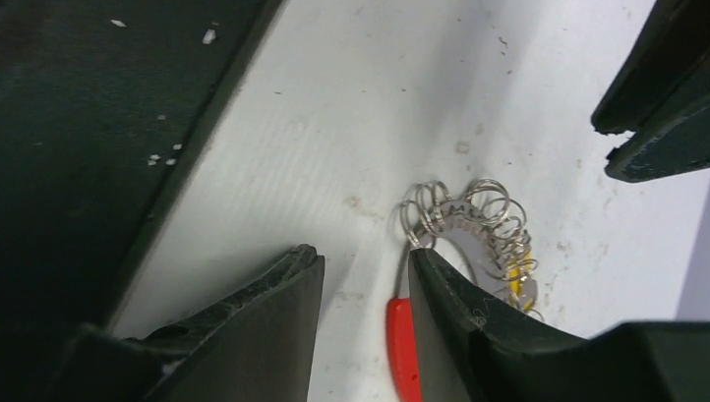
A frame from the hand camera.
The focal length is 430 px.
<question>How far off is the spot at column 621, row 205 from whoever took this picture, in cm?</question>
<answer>37.6 centimetres.</answer>
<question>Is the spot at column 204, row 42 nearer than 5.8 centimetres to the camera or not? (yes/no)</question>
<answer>No.</answer>
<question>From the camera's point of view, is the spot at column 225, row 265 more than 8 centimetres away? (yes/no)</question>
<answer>Yes.</answer>
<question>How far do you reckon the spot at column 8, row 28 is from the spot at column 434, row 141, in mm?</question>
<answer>148 millimetres.</answer>
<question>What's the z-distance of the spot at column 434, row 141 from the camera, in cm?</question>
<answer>19.2 centimetres.</answer>
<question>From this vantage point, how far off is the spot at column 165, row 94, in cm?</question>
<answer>11.6 centimetres.</answer>
